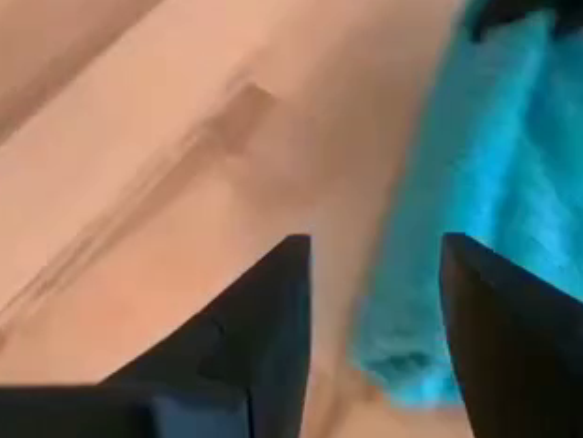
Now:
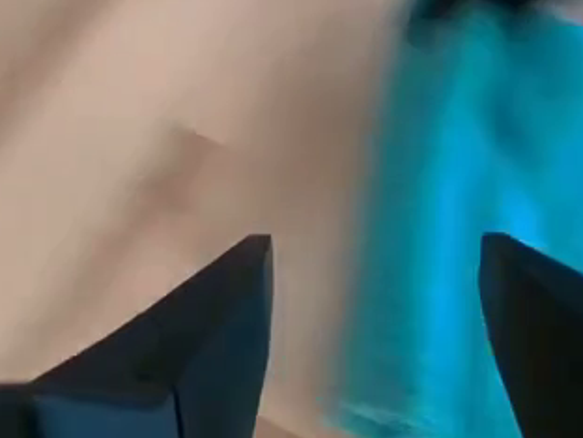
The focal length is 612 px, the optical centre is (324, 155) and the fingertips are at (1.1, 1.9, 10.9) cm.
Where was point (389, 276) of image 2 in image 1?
[420, 243]
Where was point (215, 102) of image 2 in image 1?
[282, 62]
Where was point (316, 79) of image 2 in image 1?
[375, 60]
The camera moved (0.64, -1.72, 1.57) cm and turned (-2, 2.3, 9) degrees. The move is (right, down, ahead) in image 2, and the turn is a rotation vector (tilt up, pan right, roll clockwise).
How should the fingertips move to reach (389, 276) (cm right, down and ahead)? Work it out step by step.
Same point in image 1: (420, 243)
Lens distortion: small
With the camera's turn undone = (420, 243) rotated by (2, -2.3, -9) degrees = (406, 207)
Parallax in y = 207 - 276 = -69 px
Pixels from centre = 207 - 155 = 52 px
Depth = (focal length * move down - pixels from centre * move ahead) / parallax = (612 * (-1.72) - 52 * 1.57) / (-69) = (-1052.64 - 81.64) / (-69) = -1134.28 / (-69) = 16.4 cm
Right of the camera = (x - centre x) * depth / focal length = (389 - 324) * 16.4 / 612 = 1.7 cm
Down from the camera = (y - centre y) * depth / focal length = (276 - 155) * 16.4 / 612 = 3.2 cm
From the fingertips = (right, down, depth) - fingertips = (1.7, 3.2, 16.4) - (1.1, 1.9, 10.9) = (0.6, 1.3, 5.5) cm
Between the fingers? no
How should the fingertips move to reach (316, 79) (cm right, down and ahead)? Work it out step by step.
Same point in image 1: (375, 60)
Lens distortion: small
With the camera's turn undone = (375, 60) rotated by (2, -2.3, -9) degrees = (333, 33)
Parallax in y = 33 - 79 = -46 px
Pixels from centre = 33 - 155 = -122 px
Depth = (focal length * move down - pixels from centre * move ahead) / parallax = (612 * (-1.72) - (-122) * 1.57) / (-46) = (-1052.64 - (-191.54)) / (-46) = -861.1 / (-46) = 18.7 cm
Right of the camera = (x - centre x) * depth / focal length = (316 - 324) * 18.7 / 612 = -0.2 cm
Down from the camera = (y - centre y) * depth / focal length = (79 - 155) * 18.7 / 612 = -2.3 cm
From the fingertips = (right, down, depth) - fingertips = (-0.2, -2.3, 18.7) - (1.1, 1.9, 10.9) = (-1.3, -4.2, 7.8) cm
Between the fingers? no
